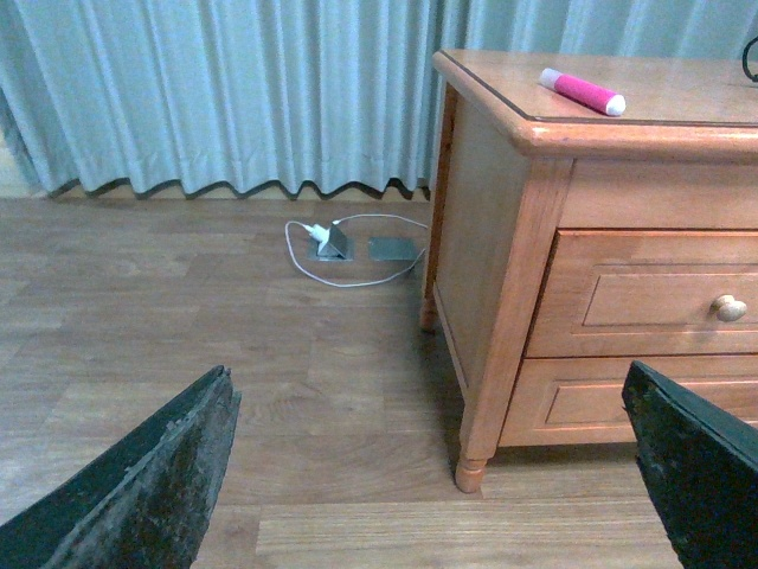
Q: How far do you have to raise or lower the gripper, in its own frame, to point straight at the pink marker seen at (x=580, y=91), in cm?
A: 1.4 cm up
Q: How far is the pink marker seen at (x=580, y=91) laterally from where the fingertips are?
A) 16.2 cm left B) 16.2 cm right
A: B
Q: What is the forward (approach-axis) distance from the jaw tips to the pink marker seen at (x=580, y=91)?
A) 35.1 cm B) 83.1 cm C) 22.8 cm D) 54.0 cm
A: A
